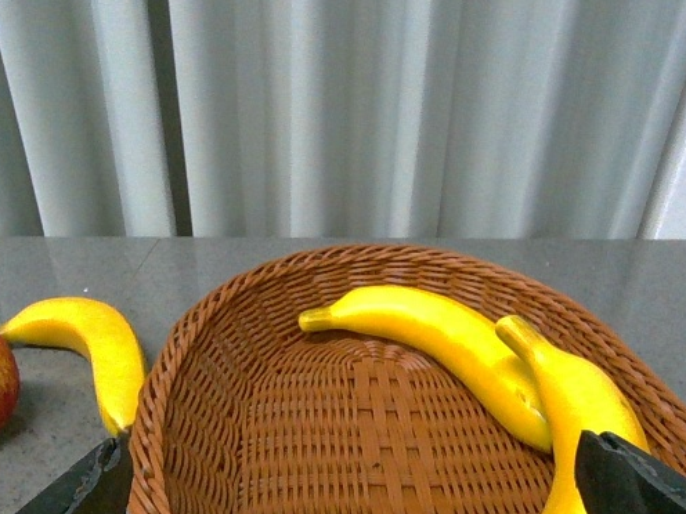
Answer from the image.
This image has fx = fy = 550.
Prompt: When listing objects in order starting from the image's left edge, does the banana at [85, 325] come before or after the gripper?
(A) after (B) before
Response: B

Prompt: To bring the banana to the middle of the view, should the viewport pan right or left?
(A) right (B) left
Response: B

